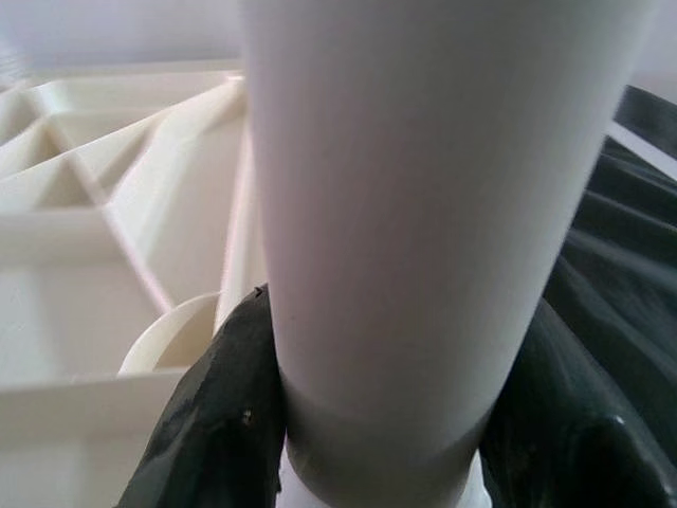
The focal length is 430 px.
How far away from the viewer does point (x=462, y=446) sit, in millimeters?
64
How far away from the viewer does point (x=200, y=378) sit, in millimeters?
61
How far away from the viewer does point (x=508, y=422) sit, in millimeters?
61
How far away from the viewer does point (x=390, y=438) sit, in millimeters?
60
